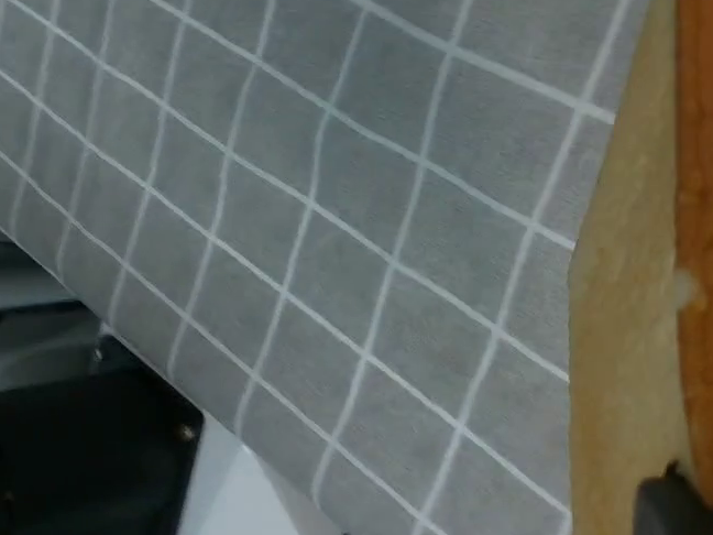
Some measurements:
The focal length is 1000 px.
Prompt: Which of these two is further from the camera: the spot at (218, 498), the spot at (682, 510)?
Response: The spot at (218, 498)

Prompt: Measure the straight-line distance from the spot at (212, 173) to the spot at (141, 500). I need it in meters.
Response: 0.150 m

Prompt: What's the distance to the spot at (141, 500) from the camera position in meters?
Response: 0.445 m

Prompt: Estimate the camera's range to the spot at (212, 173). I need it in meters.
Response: 0.427 m

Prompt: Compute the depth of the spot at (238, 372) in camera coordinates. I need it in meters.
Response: 0.424 m

